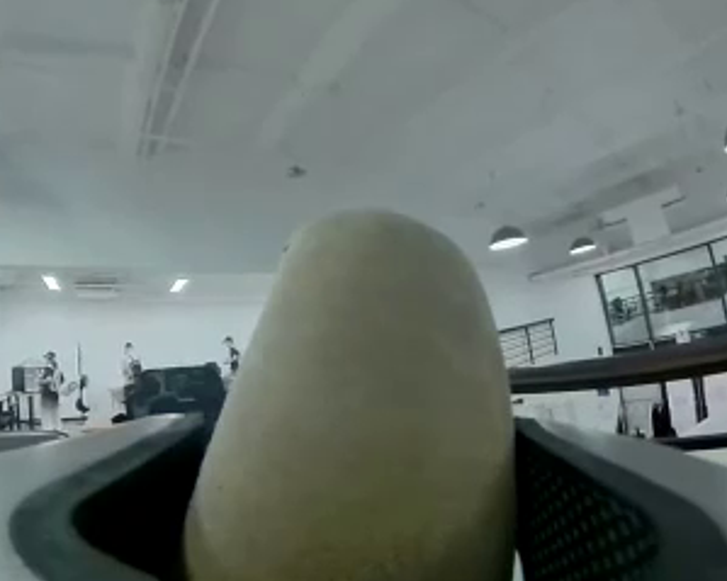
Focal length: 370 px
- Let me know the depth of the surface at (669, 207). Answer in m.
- The camera is 5.2 m from the surface at (669, 207).
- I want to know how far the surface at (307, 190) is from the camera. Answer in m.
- Approximately 4.5 m.
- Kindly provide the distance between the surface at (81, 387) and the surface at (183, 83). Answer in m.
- About 6.5 m apart.
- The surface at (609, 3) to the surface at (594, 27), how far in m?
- Around 0.3 m.
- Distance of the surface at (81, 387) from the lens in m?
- About 6.1 m.
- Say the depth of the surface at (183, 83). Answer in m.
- About 2.6 m from the camera.
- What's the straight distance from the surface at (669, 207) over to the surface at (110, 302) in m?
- 10.7 m
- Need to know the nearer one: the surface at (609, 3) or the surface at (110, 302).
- the surface at (609, 3)
